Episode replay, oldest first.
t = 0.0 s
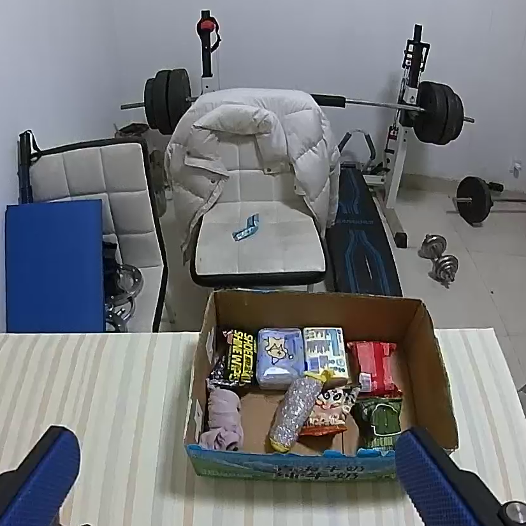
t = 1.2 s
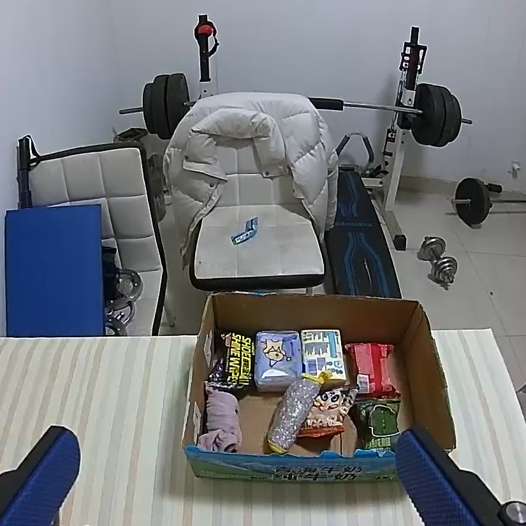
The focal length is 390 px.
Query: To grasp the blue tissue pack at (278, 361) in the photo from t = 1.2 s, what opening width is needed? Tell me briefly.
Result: 2.9 inches
